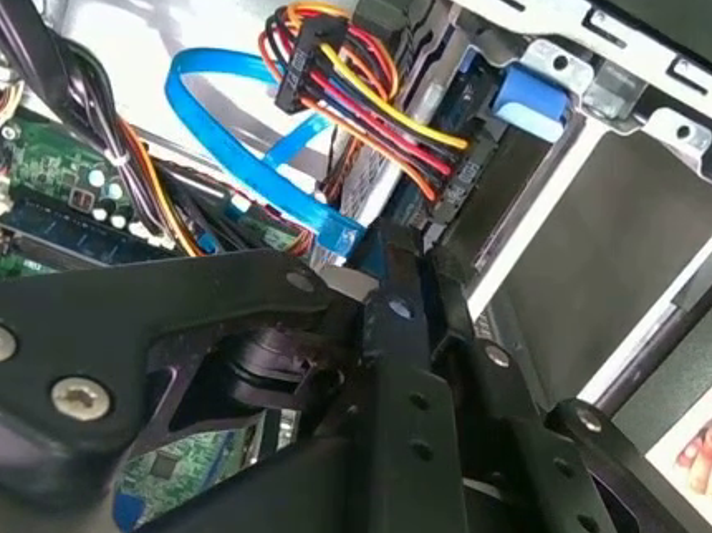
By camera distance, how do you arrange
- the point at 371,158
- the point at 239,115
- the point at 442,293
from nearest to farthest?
the point at 442,293 < the point at 371,158 < the point at 239,115

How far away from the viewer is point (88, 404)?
0.068 meters

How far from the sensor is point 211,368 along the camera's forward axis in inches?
4.07

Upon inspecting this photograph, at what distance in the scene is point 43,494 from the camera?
0.065 meters

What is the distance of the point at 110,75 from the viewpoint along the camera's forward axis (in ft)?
1.026

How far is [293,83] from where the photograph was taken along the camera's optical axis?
0.545 feet

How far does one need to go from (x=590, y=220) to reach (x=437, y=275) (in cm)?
14.5

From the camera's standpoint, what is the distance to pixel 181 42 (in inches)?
12.00

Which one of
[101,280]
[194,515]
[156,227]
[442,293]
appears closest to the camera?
[194,515]

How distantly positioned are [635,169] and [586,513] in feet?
0.633

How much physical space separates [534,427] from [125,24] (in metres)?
0.276

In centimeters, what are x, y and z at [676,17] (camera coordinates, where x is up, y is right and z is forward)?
(5.0, 6.5, 13.4)

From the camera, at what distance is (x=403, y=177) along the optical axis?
17.8 cm

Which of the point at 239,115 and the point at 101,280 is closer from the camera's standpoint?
the point at 101,280

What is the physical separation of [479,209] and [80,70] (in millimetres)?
151

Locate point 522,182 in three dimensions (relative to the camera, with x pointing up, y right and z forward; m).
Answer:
(0.022, 0.043, 0.172)

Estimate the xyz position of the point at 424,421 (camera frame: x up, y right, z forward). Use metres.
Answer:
(-0.020, 0.009, 0.085)

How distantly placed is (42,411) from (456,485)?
4.6 centimetres

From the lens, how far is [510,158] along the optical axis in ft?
0.554

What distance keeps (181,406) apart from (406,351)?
0.036 m

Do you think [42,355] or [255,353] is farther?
[255,353]

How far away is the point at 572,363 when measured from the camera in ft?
0.759
